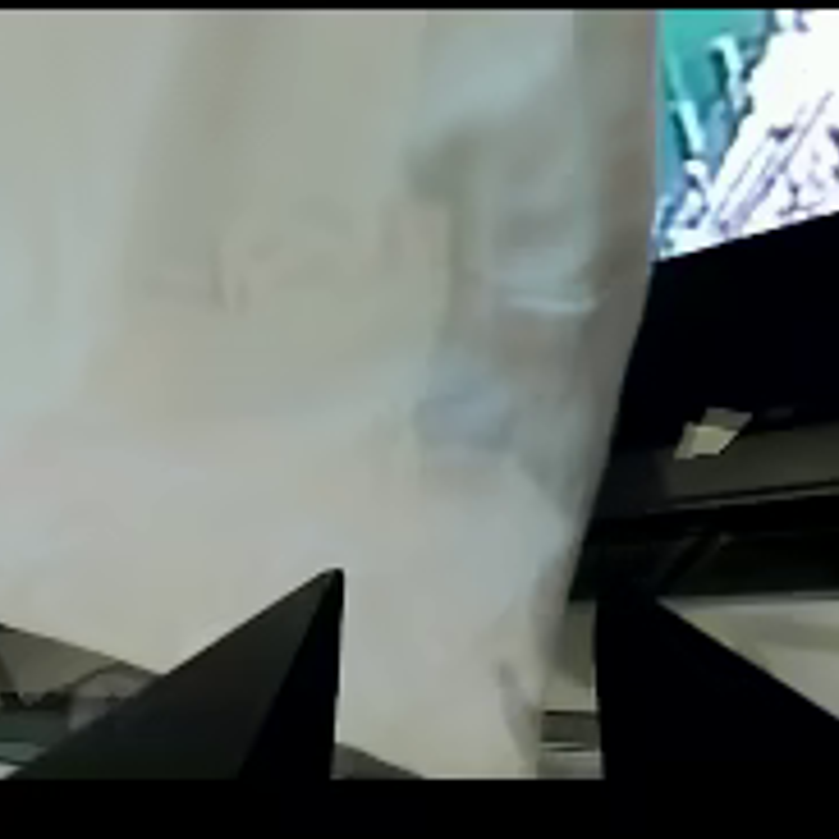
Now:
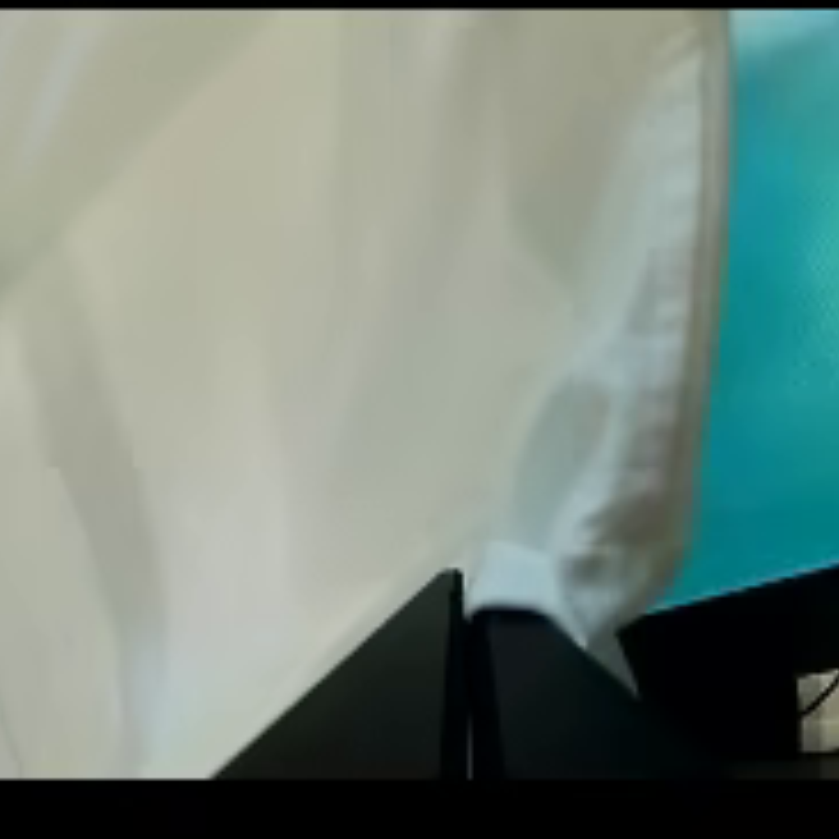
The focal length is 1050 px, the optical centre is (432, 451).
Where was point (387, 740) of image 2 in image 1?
on the gripper
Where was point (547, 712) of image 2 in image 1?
on the gripper
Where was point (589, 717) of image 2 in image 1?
on the gripper
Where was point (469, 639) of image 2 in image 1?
on the gripper
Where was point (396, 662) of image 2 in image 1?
on the gripper
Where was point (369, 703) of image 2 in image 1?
on the gripper
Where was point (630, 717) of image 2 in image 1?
on the gripper
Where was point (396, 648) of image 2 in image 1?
on the gripper
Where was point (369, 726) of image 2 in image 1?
on the gripper
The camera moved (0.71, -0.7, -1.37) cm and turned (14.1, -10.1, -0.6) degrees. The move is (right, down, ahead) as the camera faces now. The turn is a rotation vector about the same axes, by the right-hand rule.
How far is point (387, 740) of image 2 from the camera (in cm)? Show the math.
Match in image 1: it moves with the camera, so can't triangulate
Depth by eye ≈ 10.9 cm
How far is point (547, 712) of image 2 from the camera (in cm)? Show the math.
Match in image 1: it moves with the camera, so can't triangulate
Depth by eye ≈ 11.5 cm
